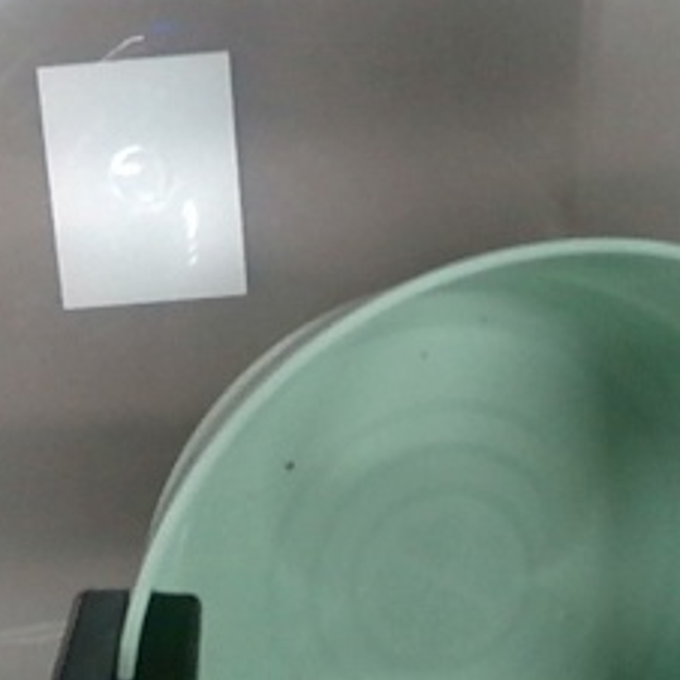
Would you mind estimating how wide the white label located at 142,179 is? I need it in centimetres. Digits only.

3.6

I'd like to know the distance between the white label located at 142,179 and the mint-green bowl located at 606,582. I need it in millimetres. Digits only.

111

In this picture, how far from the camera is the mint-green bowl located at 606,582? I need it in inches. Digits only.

8.1

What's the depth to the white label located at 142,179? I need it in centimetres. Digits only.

22.1

